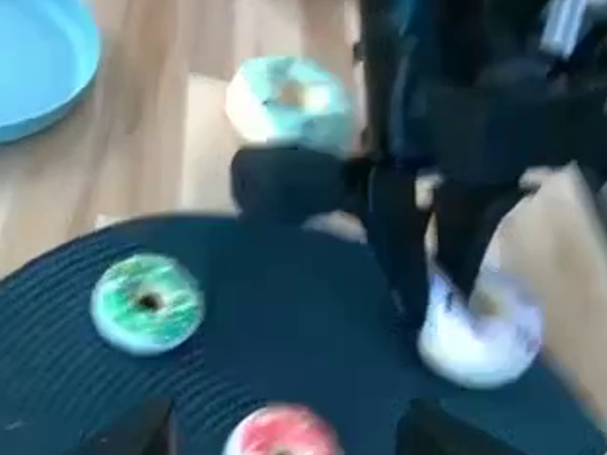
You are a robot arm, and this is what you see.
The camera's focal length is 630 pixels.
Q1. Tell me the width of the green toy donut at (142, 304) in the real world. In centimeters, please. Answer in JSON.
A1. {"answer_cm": 5.0}

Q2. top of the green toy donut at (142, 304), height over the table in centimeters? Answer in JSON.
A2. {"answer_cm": 1.7}

